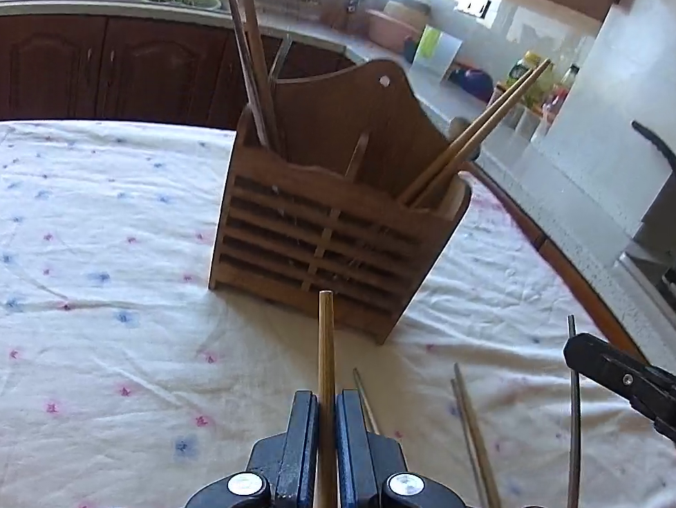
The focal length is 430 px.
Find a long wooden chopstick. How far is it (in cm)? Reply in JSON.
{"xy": [486, 122], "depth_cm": 25.7}
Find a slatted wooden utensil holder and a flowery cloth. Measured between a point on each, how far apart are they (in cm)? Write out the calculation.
Slatted wooden utensil holder: pixel (301, 228), depth ≈ 27.0 cm
Flowery cloth: pixel (32, 357), depth ≈ 21.2 cm
Gap across the image ≈ 17.9 cm
Depth gap = 27.0 − 21.2 = 5.8 cm
Total distance = √(gap across the image² + depth gap²) = √(17.9² + 5.8²) = 18.8 cm
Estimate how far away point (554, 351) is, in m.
0.393
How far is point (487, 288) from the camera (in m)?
0.438
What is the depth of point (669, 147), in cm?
59.7
